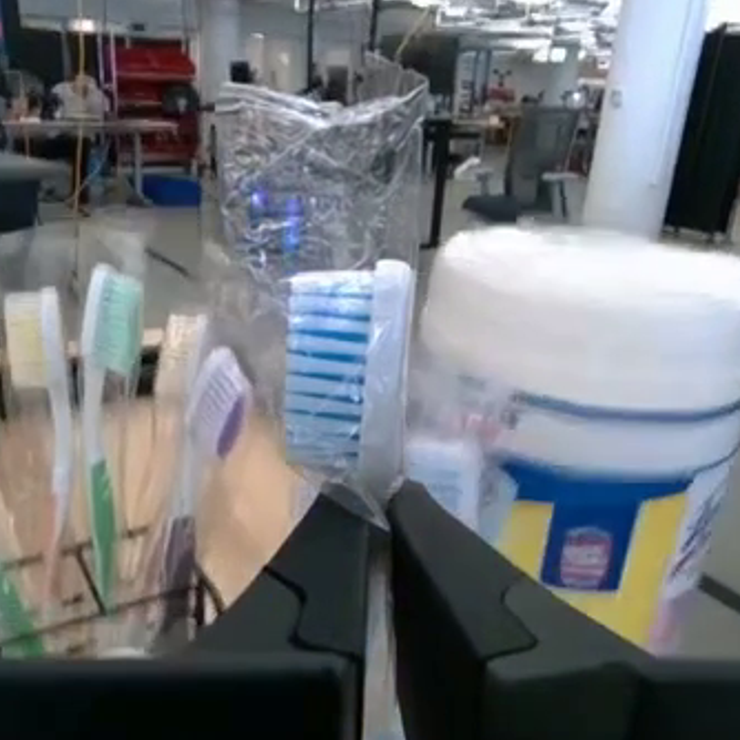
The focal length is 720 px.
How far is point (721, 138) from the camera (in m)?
5.550
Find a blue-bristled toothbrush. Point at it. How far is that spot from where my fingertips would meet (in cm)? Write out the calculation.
Where the fingertips would meet: pixel (373, 510), depth ≈ 10.9 cm
Blue-bristled toothbrush: pixel (351, 306), depth ≈ 9.0 cm
Forward = object depth - fingertip depth = 9.0 - 10.9 = -1.9 cm
Right of the fingertips ≈ -0.5 cm
Down from the fingertips ≈ -2.9 cm
Total distance = sqrt(forward^2 + right^2 + down^2) = sqrt((-1.9)^2 + (-0.5)^2 + (-2.9)^2) = 3.5 cm
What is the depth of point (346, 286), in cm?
8.9
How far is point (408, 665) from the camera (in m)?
0.082
